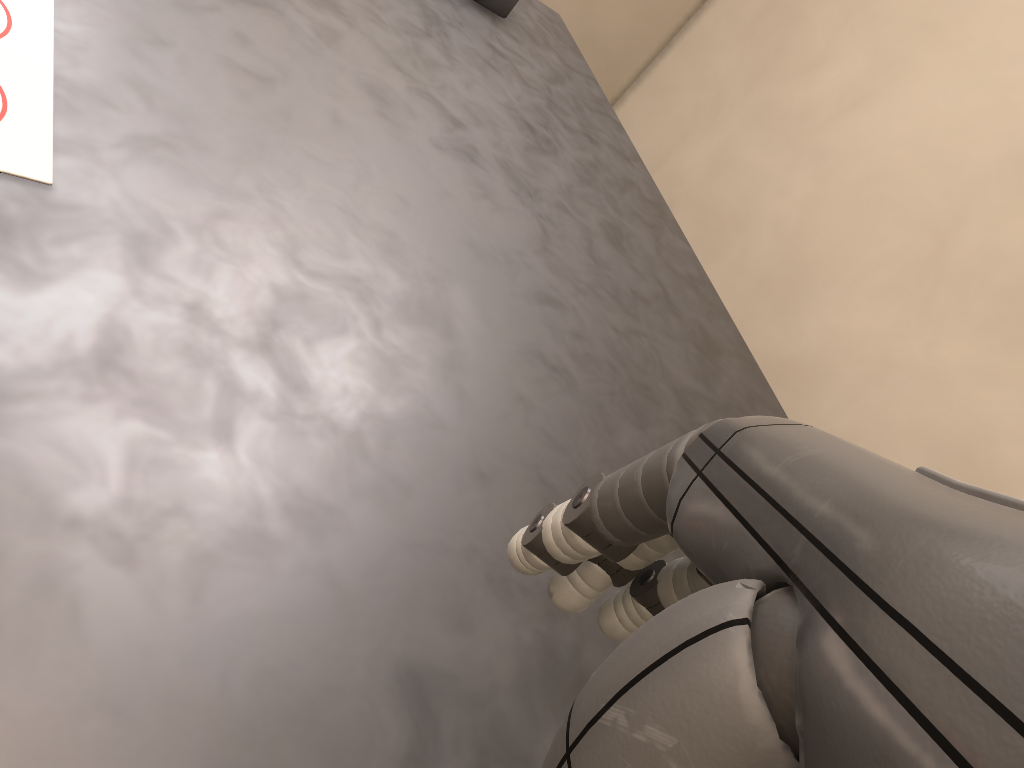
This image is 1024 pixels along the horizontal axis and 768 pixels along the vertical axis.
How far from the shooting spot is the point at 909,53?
198.1 centimetres

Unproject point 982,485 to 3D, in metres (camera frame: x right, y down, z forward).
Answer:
(1.105, 0.238, 1.730)

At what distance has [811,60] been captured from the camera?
7.193 ft

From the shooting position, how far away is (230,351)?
1.653ft

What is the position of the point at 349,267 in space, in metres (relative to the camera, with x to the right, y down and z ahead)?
(-0.140, -0.101, 0.635)

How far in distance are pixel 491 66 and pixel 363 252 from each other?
60.1 cm

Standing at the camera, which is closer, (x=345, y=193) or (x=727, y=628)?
(x=727, y=628)

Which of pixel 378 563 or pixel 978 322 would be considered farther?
pixel 978 322

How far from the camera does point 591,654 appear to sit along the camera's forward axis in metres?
0.552

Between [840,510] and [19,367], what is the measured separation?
1.481ft

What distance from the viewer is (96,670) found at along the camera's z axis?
34.7 cm

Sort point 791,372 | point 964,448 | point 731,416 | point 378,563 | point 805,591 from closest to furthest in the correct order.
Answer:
point 805,591 → point 378,563 → point 731,416 → point 964,448 → point 791,372

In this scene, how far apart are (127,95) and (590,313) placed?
508 millimetres

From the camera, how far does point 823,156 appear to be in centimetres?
212.7

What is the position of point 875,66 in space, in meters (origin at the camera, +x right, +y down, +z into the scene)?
(1.010, -0.882, 2.046)

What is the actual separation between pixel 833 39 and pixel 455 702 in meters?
2.293

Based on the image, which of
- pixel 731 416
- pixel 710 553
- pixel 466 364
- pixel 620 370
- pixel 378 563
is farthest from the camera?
pixel 731 416

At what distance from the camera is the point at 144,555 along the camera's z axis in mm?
391

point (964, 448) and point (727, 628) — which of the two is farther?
point (964, 448)

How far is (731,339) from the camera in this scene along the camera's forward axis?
109.8cm

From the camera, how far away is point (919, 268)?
1.894 meters

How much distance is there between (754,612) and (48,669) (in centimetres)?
36.7

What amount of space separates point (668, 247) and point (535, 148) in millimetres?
267
